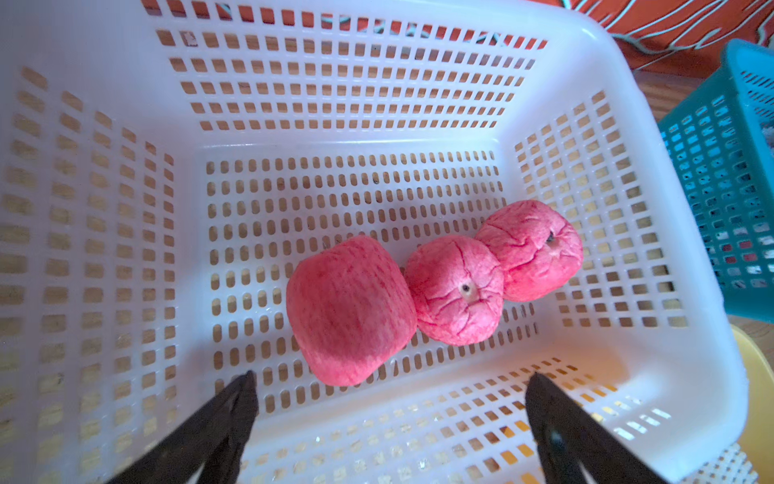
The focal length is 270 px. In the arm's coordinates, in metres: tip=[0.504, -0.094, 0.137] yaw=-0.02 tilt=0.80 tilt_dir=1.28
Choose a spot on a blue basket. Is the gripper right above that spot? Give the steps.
Blue basket: pixel (710, 130)
Going straight down, the gripper lands at: (367, 367)
Offset right in the picture ≈ 0.317 m
Offset up in the picture ≈ 0.177 m
Picture right, in the arm's axes = (cos(yaw), sin(yaw)) = (cos(-0.02), sin(-0.02)) = (1.000, -0.020)
Picture up, in the arm's axes = (-sin(yaw), cos(yaw)) = (0.020, 1.000)
Move = offset right × picture right + offset up × picture up = 0.317 × (1.000, -0.020) + 0.177 × (0.020, 1.000) = (0.321, 0.171) m
Goal = tip + move = (0.504, -0.094) + (0.321, 0.171) = (0.825, 0.077) m
Distance to move = √(0.321² + 0.171²) = 0.364 m
Lined up (within 0.02 m)? 0.364 ≥ 0.02, so no
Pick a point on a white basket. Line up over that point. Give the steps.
White basket: pixel (383, 132)
Going straight down, the gripper lands at: (367, 367)
Offset right in the picture ≈ 0.019 m
Offset up in the picture ≈ 0.167 m
Picture right, in the arm's axes = (cos(yaw), sin(yaw)) = (cos(-0.02), sin(-0.02)) = (1.000, -0.020)
Picture up, in the arm's axes = (-sin(yaw), cos(yaw)) = (0.020, 1.000)
Move = offset right × picture right + offset up × picture up = 0.019 × (1.000, -0.020) + 0.167 × (0.020, 1.000) = (0.022, 0.167) m
Goal = tip + move = (0.504, -0.094) + (0.022, 0.167) = (0.526, 0.073) m
Distance to move = √(0.022² + 0.167²) = 0.168 m
Lined up to begin with (within 0.02 m)? 0.168 ≥ 0.02, so no
